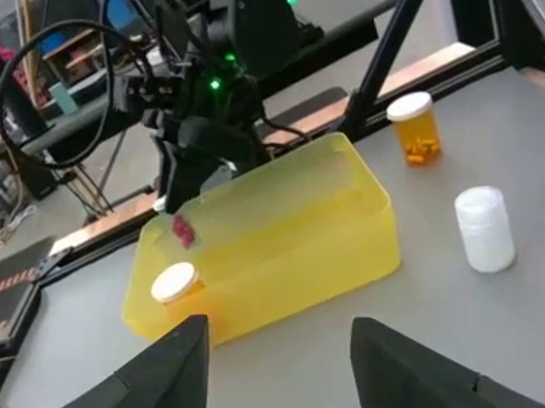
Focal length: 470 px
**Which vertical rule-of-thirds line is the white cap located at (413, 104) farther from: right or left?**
left

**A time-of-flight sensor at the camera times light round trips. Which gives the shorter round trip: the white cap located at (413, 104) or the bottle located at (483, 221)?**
the bottle

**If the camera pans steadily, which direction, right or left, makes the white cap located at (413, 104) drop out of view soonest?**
left

